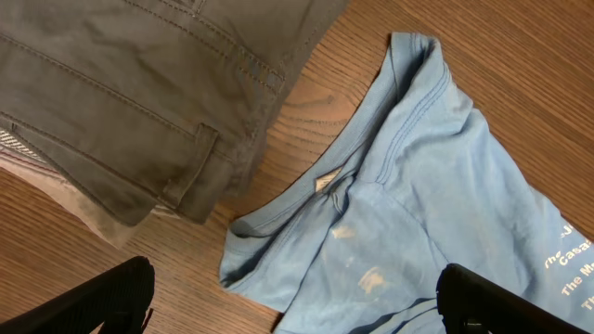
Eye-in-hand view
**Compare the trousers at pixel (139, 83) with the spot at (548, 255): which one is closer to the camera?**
The trousers at pixel (139, 83)

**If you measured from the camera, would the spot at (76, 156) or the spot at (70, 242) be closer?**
The spot at (76, 156)

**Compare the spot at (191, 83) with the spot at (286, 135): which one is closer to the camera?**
The spot at (191, 83)

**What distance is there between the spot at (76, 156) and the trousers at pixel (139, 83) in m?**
0.056 metres

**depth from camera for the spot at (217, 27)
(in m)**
0.152 metres

